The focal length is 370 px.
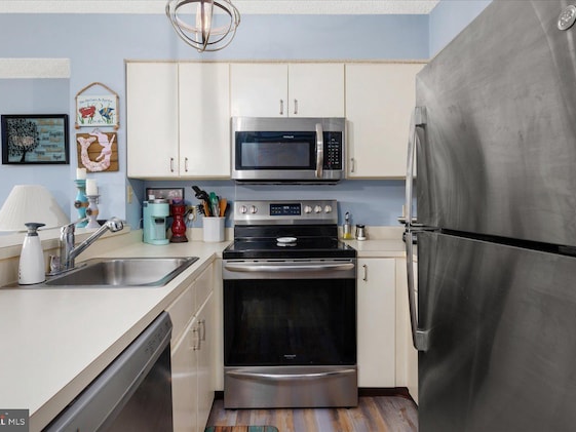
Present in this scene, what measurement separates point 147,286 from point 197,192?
1.33m

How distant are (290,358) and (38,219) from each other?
175 centimetres

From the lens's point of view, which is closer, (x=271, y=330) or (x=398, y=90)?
(x=271, y=330)

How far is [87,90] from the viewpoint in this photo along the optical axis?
239 centimetres

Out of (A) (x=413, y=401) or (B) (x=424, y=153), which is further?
(A) (x=413, y=401)

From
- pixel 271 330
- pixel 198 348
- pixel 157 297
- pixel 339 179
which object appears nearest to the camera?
pixel 157 297

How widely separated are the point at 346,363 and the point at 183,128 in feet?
5.70

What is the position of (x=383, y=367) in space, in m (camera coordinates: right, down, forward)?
(0.55, 0.88, 2.14)

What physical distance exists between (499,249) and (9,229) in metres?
2.52

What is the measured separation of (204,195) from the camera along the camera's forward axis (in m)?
2.50

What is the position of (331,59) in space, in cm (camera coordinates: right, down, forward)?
(29, -105, 248)

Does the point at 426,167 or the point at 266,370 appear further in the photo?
the point at 266,370

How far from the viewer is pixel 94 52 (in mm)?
2422

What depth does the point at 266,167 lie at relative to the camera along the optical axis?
2.34m

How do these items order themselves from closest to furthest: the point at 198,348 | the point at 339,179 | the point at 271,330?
the point at 198,348, the point at 271,330, the point at 339,179

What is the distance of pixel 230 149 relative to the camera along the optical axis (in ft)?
7.81

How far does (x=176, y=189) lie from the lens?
8.78ft

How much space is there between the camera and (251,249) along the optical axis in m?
2.06

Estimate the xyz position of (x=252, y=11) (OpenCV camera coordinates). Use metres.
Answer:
(-0.24, -1.38, 2.51)

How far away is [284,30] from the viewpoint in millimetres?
2547

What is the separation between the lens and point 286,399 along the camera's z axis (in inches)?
80.4

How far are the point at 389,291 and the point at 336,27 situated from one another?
5.92 ft

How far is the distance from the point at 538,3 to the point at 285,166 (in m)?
1.72
